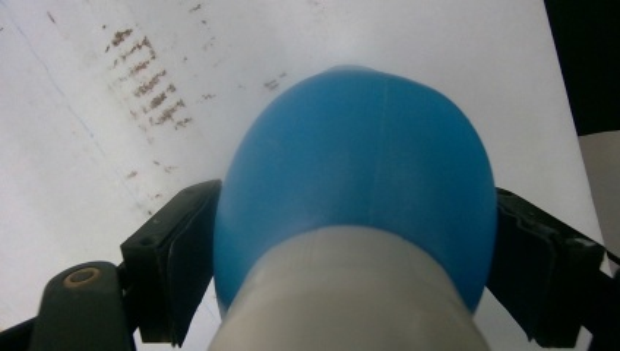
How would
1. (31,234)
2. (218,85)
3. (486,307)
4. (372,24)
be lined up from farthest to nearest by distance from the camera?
(31,234), (486,307), (218,85), (372,24)

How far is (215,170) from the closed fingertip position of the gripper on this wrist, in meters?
0.139

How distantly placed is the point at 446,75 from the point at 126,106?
8.41 inches

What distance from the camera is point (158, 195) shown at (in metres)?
0.239

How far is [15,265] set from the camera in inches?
10.79

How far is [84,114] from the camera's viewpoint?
22.5 centimetres

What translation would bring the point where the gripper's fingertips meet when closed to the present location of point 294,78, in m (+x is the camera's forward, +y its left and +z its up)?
(0.090, 0.020, 0.070)

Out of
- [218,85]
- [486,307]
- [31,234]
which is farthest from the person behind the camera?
[31,234]

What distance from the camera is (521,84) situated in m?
0.191

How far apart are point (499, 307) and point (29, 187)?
1.223 ft

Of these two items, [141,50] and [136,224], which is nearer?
[141,50]

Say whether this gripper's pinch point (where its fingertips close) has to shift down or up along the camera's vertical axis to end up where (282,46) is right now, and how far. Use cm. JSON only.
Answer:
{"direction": "up", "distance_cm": 8.9}

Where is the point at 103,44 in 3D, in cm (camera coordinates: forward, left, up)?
(20.9, 13.7, 8.7)

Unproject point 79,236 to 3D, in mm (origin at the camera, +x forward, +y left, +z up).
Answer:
(258, 189, -49)

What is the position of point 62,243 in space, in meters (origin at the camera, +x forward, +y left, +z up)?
(0.262, 0.207, -0.056)

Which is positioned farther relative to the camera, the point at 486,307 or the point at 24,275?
the point at 24,275

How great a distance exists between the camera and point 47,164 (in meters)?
0.240

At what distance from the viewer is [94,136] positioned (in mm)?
229

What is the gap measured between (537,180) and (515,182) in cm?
1.4

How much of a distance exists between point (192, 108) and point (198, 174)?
1.85 inches

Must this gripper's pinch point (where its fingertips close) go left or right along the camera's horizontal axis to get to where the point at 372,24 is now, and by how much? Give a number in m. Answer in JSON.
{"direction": "right", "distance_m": 0.027}

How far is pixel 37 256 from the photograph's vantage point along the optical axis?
0.269 meters

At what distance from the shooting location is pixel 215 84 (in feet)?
0.686

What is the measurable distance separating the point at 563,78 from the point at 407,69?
9.3 centimetres

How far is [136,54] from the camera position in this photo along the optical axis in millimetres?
208

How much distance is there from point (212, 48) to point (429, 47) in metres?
0.135

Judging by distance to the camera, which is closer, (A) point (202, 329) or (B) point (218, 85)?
(B) point (218, 85)
